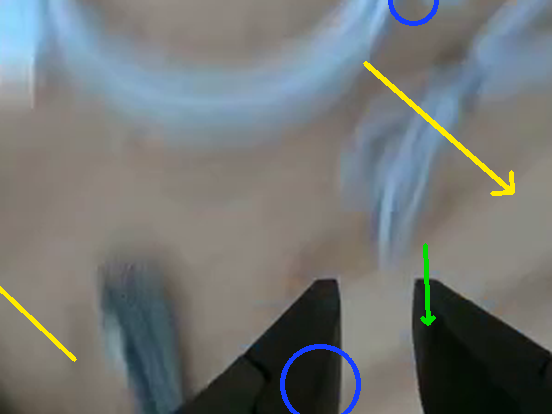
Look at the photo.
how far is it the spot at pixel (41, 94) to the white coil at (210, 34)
About 6.9 cm apart.
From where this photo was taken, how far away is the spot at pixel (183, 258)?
Maybe 24.4 cm.
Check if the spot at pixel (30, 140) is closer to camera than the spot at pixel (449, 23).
no
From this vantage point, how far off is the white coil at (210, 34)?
Maybe 21.0 cm.
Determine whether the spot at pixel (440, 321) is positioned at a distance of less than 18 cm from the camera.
yes
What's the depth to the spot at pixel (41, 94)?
It's 22.7 cm away.
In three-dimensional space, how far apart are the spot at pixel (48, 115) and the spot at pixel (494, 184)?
Looks like 16.9 cm.
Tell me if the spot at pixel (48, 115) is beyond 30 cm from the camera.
no
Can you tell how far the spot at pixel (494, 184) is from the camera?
Its depth is about 21.6 cm.
